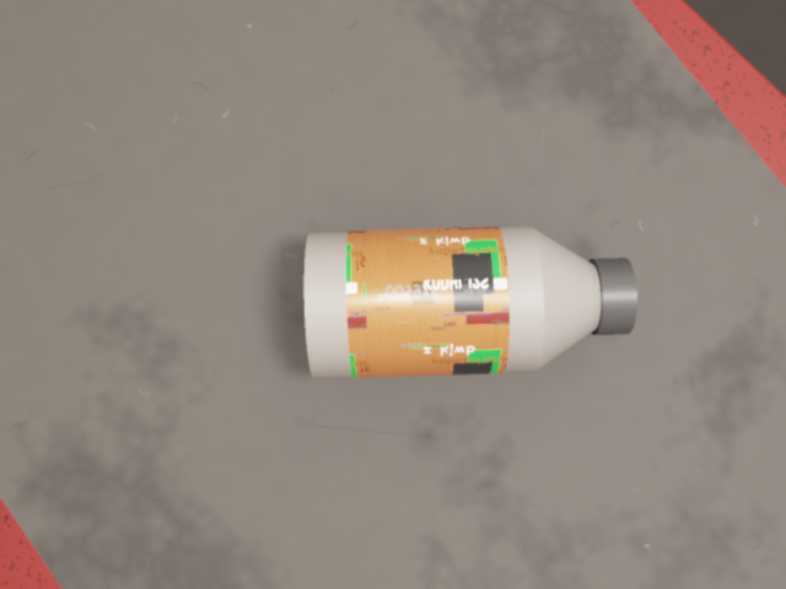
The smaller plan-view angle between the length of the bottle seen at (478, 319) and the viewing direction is 89 degrees.
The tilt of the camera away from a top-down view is 6 degrees.
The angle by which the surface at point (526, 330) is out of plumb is 61 degrees.
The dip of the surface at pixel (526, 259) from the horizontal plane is 24 degrees.
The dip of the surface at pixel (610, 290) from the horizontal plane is 3 degrees.
